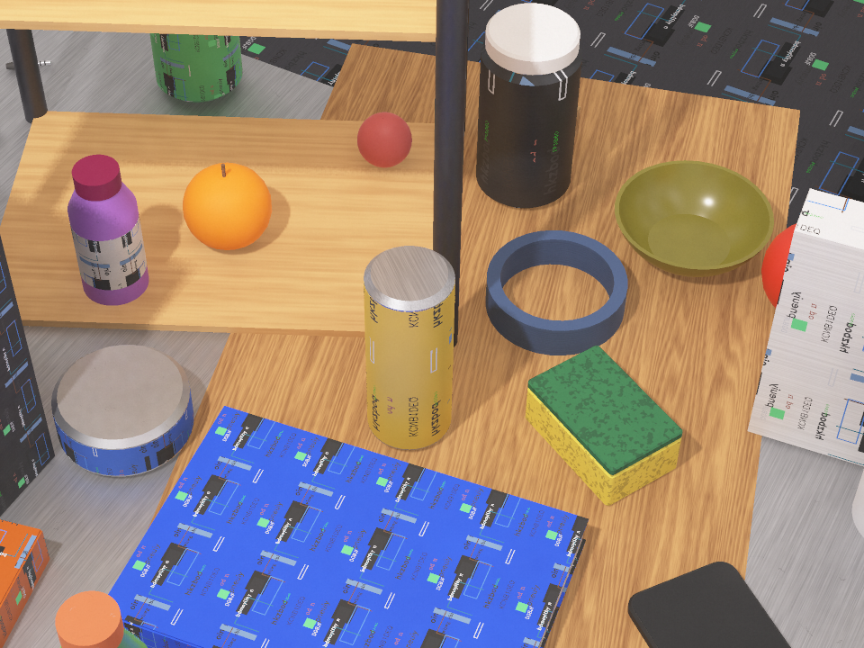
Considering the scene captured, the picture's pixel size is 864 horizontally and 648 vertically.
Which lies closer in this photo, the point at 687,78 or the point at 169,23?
the point at 169,23

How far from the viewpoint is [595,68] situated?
100.02 inches

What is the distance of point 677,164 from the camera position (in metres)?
1.185

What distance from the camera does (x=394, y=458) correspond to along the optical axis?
1042mm

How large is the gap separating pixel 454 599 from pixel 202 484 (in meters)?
0.170

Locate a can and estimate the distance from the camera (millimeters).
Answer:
(409,346), 971 millimeters

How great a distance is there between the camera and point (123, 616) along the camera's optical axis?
936mm

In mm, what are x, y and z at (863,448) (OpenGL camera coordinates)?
(265, -77, -1029)

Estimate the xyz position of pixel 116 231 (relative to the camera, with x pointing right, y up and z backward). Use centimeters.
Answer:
(-20.3, 5.9, -107.5)

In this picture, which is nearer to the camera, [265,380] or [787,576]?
[787,576]

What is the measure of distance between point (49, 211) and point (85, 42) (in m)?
0.201

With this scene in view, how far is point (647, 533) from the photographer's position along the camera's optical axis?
3.297 feet

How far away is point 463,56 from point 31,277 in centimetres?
37.5

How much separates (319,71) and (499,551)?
1656mm

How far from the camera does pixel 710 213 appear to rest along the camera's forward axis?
118.7 cm

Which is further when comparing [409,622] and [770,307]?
[770,307]

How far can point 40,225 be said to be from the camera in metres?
1.173

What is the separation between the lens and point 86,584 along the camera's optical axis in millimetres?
976
